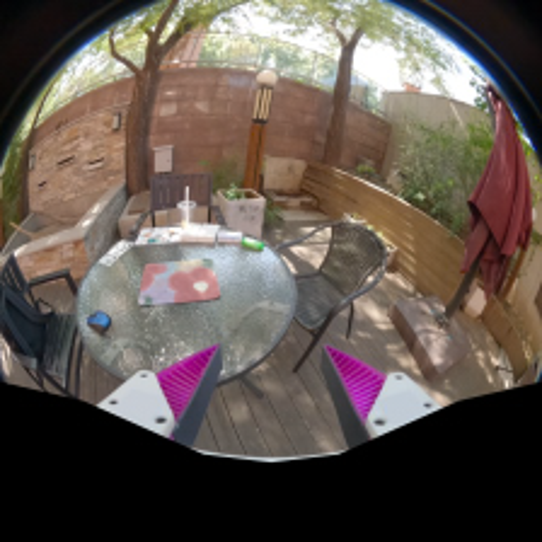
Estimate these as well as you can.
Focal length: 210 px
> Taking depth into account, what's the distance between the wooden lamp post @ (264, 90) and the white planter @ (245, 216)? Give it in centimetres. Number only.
161.7
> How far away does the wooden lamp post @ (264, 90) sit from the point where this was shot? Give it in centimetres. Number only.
181.2
